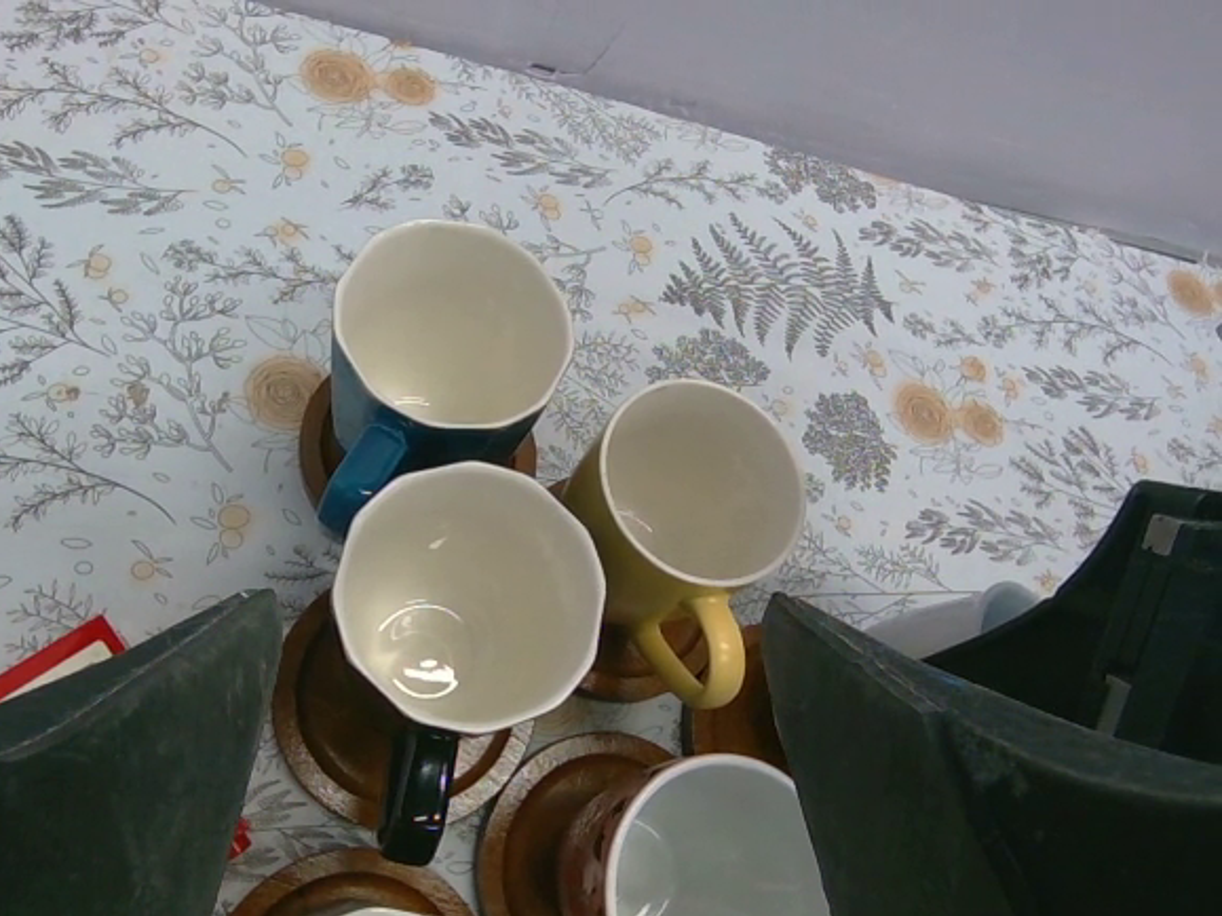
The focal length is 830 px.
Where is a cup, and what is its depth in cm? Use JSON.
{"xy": [450, 326], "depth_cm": 31.3}
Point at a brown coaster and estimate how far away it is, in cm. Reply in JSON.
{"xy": [530, 817], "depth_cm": 33.9}
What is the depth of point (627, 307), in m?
0.455
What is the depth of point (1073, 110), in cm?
51.9
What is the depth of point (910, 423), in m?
0.479
